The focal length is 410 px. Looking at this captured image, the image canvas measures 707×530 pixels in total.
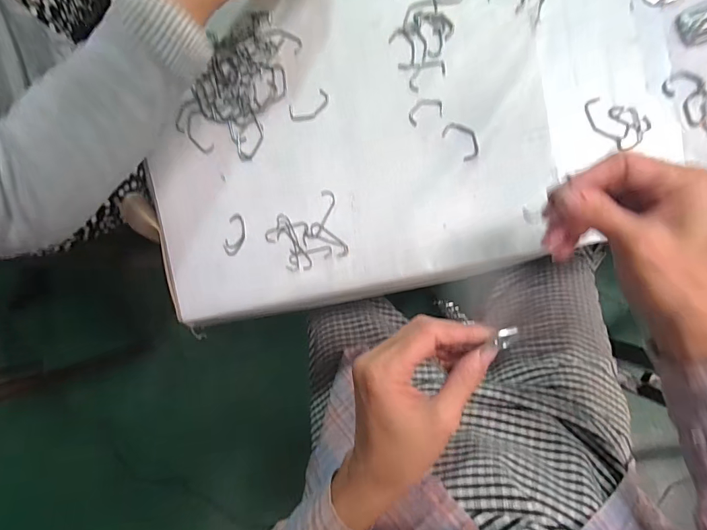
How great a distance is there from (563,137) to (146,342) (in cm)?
150.8

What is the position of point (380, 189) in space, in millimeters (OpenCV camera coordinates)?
(25, -68, 377)

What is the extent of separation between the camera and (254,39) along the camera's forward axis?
39.1cm

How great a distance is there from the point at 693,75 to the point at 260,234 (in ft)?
1.304

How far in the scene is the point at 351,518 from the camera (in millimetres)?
255

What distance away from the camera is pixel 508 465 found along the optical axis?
335 mm

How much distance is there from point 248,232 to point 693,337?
1.129 ft

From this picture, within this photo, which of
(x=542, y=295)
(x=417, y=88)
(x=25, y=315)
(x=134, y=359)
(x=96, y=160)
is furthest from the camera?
(x=134, y=359)

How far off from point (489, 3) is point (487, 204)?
0.567ft

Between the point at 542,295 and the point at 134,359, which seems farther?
the point at 134,359

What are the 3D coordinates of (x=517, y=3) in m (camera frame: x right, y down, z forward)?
(0.142, -0.226, 0.361)

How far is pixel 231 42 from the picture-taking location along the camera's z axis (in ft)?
1.286

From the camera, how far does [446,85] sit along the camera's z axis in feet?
1.213

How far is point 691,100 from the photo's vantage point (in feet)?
1.126

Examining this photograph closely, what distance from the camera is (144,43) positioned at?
0.973ft

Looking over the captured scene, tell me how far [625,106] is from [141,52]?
0.384m

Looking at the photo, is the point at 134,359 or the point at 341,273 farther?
the point at 134,359

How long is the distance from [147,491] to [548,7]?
1930mm

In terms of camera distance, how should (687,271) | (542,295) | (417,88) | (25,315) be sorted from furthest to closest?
(25,315) → (542,295) → (417,88) → (687,271)

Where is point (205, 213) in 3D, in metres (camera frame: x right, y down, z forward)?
(-0.139, -0.048, 0.397)

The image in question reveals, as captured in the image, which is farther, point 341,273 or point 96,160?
point 341,273

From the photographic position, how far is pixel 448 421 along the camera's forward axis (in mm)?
245

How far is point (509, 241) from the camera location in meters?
0.355
